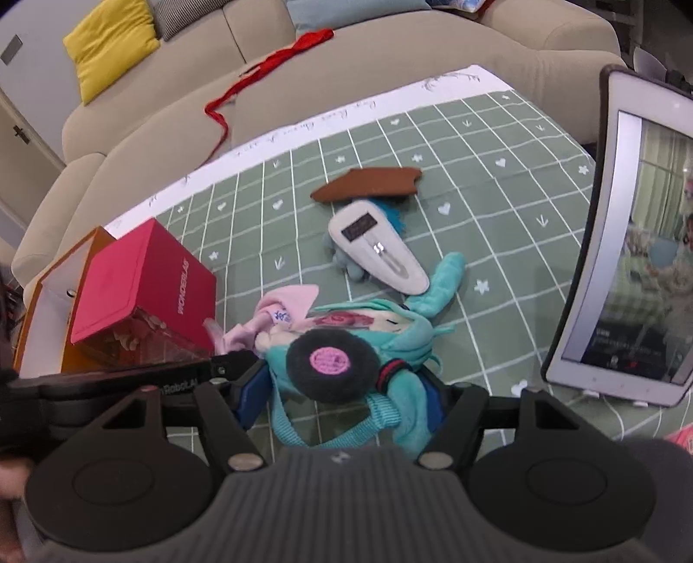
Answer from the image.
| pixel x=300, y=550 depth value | 3.5 cm |
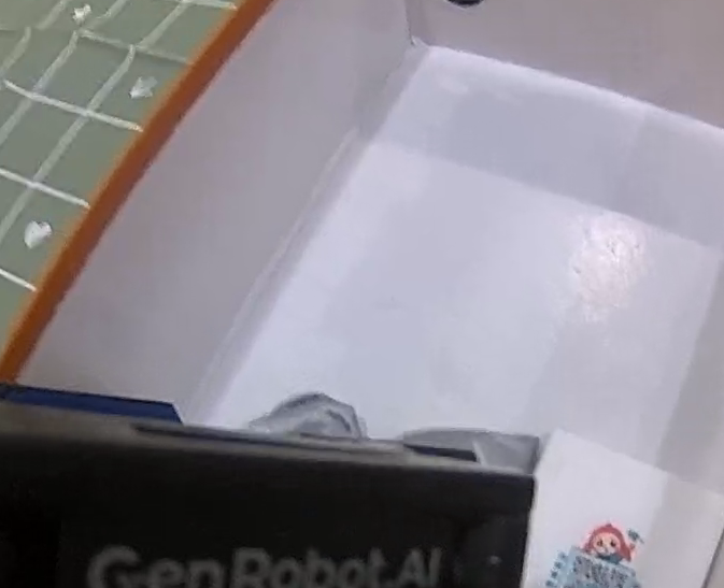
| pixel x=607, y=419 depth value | 29.1 cm |
